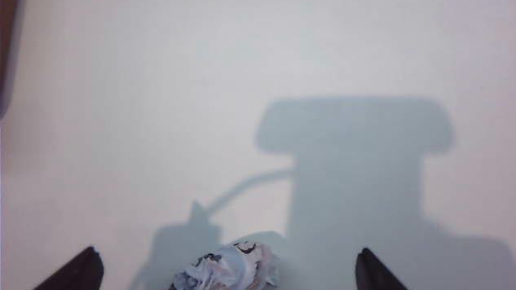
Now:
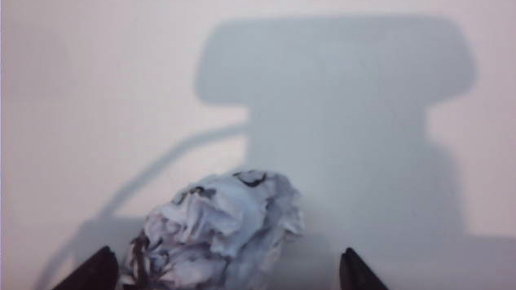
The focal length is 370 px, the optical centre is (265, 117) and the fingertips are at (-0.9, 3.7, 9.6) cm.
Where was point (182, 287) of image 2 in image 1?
out of view
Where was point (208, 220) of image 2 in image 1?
[216, 276]
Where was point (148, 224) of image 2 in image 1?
[176, 280]
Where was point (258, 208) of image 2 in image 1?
[250, 268]
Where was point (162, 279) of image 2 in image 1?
out of view
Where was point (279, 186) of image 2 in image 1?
[263, 252]
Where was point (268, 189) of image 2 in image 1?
[257, 254]
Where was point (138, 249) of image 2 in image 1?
out of view
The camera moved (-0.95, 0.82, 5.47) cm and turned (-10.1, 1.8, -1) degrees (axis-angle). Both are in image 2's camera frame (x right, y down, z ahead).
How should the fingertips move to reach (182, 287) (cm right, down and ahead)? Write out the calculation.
Match in image 1: out of view, so can't triangulate
Depth by eye ≈ 9.5 cm
Right of the camera = (x - centre x) · depth / focal length = (182 - 265) · 9.5 / 370 = -2.1 cm
Down from the camera = (y - centre y) · depth / focal length = (287 - 117) · 9.5 / 370 = 4.4 cm
Offset = (right, down, depth) - fingertips = (-2.1, 4.4, 9.5) - (-0.9, 3.7, 9.6) = (-1.2, 0.7, -0.1) cm
Between the fingers? yes
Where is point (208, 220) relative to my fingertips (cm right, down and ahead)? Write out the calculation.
Match in image 1: (216, 276)
Lens distortion: small
With the camera's turn undone = (216, 276) rotated by (10.1, -1.8, 1) degrees = (205, 203)
Shift in y = 203 - 220 = -17 px
Pixels from centre = 203 - 117 = 86 px
Depth = (focal length · move down - pixels from centre · move ahead) / shift = (370 · 0.82 - 86 · 5.47) / (-17) = (303.4 - 470.42) / (-17) = -167.02 / (-17) = 9.8 cm
Right of the camera = (x - centre x) · depth / focal length = (208 - 265) · 9.8 / 370 = -1.5 cm
Down from the camera = (y - centre y) · depth / focal length = (220 - 117) · 9.8 / 370 = 2.7 cm
Offset = (right, down, depth) - fingertips = (-1.5, 2.7, 9.8) - (-0.9, 3.7, 9.6) = (-0.6, -1.0, 0.2) cm
Between the fingers? maybe
